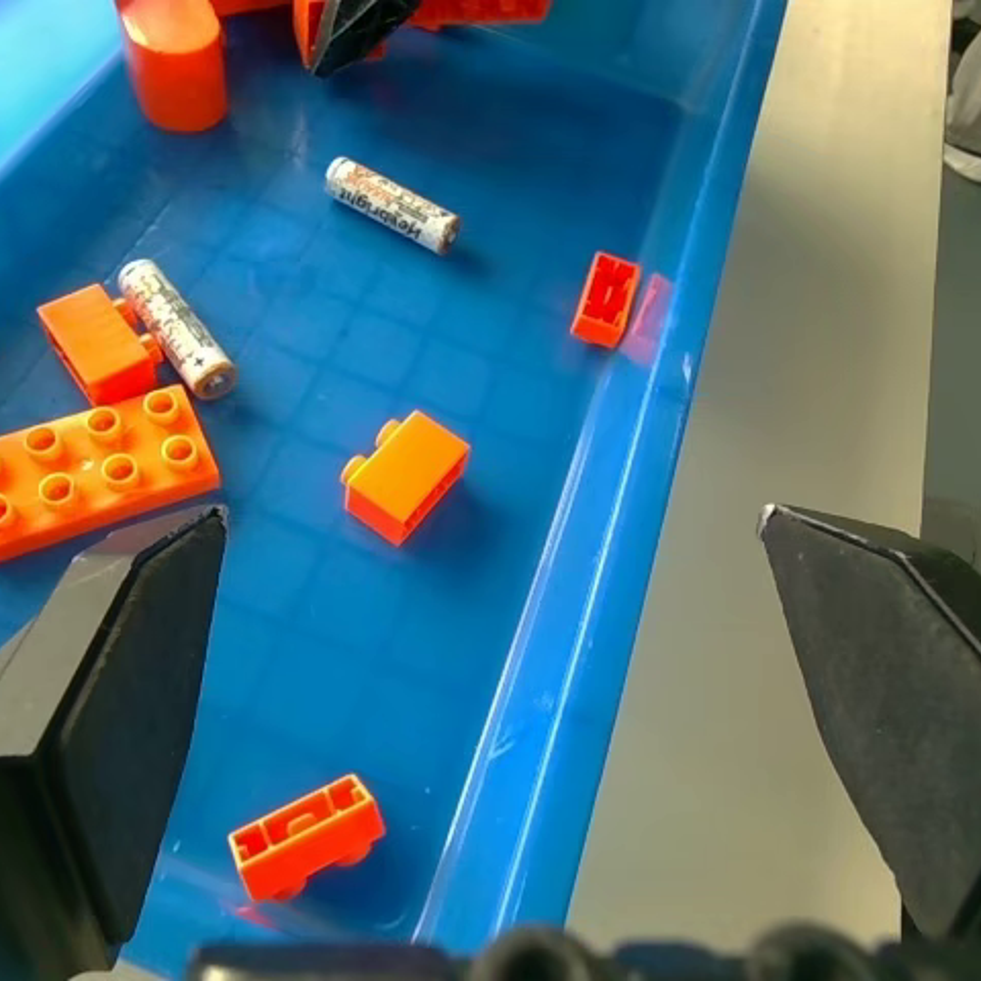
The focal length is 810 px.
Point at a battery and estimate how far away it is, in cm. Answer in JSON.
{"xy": [356, 184], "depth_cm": 25.3}
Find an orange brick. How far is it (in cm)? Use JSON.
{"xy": [43, 485], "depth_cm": 18.8}
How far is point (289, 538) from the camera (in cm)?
20.4
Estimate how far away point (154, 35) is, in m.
0.244
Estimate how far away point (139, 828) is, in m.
0.073
